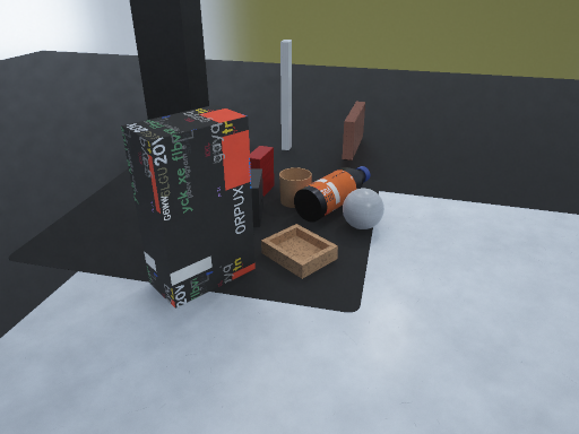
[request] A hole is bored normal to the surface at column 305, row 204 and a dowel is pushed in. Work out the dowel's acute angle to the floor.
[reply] 0 degrees
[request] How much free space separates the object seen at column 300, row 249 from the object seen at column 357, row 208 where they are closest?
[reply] 6.7 centimetres
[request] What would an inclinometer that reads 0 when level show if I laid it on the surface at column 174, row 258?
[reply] 90 degrees
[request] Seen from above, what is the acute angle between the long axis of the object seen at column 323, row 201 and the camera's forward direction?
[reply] 40 degrees
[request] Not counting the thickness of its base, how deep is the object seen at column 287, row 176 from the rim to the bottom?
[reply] 4.9 centimetres
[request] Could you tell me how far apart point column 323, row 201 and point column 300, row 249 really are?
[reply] 10.3 centimetres
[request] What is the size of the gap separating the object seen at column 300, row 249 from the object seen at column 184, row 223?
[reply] 3.3 centimetres
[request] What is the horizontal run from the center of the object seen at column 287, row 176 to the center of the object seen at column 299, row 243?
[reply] 17.9 centimetres
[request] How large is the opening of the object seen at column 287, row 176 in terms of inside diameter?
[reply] 5.4 centimetres
